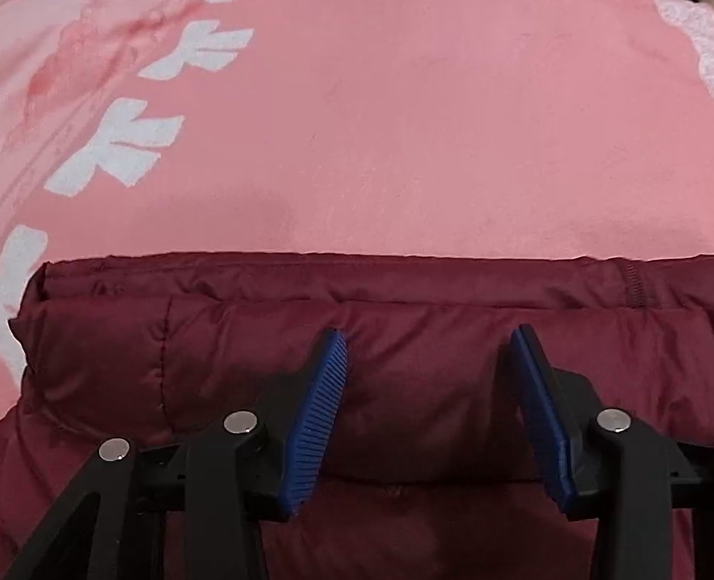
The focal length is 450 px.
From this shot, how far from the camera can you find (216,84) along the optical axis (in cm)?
33.9

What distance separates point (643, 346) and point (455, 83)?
0.881ft

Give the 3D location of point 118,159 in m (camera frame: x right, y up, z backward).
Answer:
(-0.180, 0.088, -0.289)

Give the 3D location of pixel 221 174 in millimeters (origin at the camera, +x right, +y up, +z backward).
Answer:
(-90, 72, -278)

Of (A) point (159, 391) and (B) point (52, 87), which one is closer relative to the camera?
(A) point (159, 391)

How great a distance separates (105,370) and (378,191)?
186 millimetres

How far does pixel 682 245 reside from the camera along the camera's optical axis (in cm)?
21.6

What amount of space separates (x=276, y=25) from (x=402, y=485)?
0.423 metres

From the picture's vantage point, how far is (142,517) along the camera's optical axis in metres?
0.067

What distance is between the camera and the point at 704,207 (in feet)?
0.760

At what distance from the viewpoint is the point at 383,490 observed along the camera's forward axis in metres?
0.125

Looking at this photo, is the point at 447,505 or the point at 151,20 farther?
the point at 151,20

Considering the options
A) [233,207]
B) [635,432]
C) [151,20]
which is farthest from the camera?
[151,20]

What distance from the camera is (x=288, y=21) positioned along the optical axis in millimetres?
389

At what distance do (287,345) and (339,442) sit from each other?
3.1cm

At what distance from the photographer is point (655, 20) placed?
0.390 metres

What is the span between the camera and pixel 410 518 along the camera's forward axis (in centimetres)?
11.7

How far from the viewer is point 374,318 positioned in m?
0.133

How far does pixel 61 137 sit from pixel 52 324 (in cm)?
26.3

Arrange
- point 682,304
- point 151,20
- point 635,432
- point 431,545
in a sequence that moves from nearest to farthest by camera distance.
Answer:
point 635,432 → point 431,545 → point 682,304 → point 151,20

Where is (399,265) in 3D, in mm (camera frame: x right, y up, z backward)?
(15, 9, -160)

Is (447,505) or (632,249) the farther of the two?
(632,249)

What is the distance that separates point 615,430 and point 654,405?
0.206 ft
